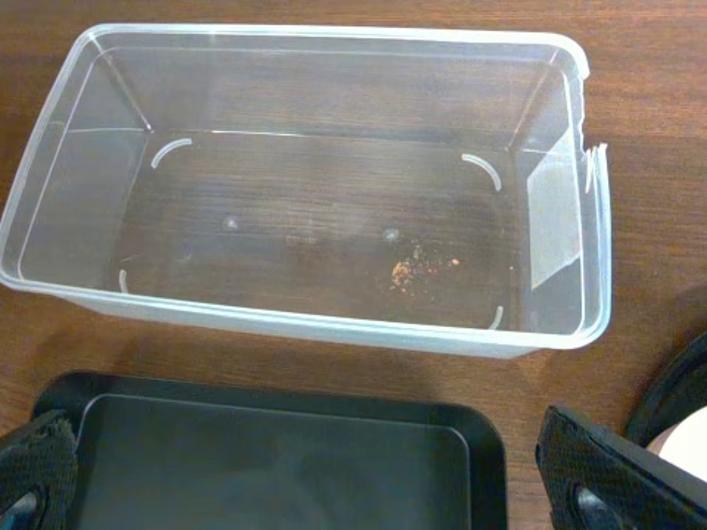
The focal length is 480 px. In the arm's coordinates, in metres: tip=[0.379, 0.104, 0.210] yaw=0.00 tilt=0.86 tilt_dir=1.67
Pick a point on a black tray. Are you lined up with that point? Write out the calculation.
Black tray: pixel (206, 457)
Going straight down, the gripper lands at: (347, 457)
Gap right in the image ≈ -0.088 m
Gap up in the image ≈ 0.000 m
Image right, in the arm's axes = (cos(yaw), sin(yaw)) = (cos(0.00), sin(0.00)) = (1.000, 0.000)
Image up, in the arm's axes = (-sin(yaw), cos(yaw)) = (0.000, 1.000)
Move = gap right × image right + gap up × image up = -0.088 × (1.000, 0.000) + 0.000 × (0.000, 1.000) = (-0.088, 0.000) m
Target = tip + move = (0.379, 0.104) + (-0.088, 0.000) = (0.291, 0.104) m
Length of the move = √((-0.088)² + 0.000²) = 0.088 m
Lined up (within 0.02 m)? 0.088 ≥ 0.02, so no
